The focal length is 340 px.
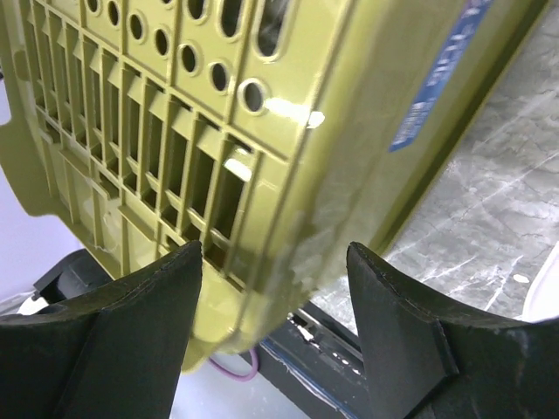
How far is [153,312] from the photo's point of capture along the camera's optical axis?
9.5 cm

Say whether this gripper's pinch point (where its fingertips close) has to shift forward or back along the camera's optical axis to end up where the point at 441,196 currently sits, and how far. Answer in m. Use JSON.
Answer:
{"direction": "forward", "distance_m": 0.084}

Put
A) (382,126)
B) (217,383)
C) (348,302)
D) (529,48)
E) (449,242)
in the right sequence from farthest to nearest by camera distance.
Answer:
1. (217,383)
2. (348,302)
3. (449,242)
4. (529,48)
5. (382,126)

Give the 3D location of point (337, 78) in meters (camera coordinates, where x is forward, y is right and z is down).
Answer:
(0.094, 0.014, -0.036)

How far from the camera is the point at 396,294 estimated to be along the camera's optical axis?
87mm

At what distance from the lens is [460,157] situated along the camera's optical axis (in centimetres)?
21.8

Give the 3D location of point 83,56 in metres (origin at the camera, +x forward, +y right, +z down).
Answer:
(0.163, -0.098, -0.073)

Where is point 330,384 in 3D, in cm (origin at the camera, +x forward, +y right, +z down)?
(36.4, 4.7, 18.9)

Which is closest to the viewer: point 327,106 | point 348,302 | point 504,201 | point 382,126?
point 327,106

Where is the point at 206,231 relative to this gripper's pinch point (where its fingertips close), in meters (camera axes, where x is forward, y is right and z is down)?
(0.001, -0.030, -0.008)

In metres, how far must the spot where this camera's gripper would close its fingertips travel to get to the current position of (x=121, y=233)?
0.105

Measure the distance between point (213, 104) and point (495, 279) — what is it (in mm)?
215

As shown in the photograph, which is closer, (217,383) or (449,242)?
(449,242)

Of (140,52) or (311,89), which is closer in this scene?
(311,89)

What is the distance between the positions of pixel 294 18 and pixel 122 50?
8.8 centimetres

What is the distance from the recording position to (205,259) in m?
0.156

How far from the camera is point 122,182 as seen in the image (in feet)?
0.596

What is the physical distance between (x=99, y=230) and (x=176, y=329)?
0.485 feet

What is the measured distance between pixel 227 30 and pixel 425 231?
196 mm

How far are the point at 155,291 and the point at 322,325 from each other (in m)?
0.282

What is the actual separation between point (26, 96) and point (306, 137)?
0.757 ft

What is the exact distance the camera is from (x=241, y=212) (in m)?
0.130

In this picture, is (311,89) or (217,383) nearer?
(311,89)

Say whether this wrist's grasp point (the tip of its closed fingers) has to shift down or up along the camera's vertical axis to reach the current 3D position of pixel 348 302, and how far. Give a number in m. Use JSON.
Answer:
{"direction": "down", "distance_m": 0.069}

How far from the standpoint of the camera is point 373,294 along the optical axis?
10.2 cm

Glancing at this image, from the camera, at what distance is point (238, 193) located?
0.146 m

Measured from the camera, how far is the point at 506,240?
21.7 cm
